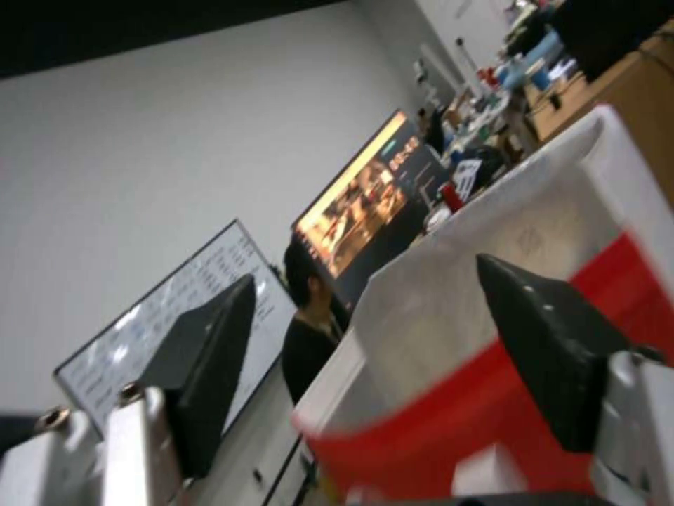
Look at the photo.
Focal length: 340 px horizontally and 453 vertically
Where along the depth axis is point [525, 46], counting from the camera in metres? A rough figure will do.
2.2 m

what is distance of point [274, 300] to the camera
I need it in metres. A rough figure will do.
2.9 m

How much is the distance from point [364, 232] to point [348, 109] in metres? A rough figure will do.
3.7 m

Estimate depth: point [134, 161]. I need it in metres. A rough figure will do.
2.7 m

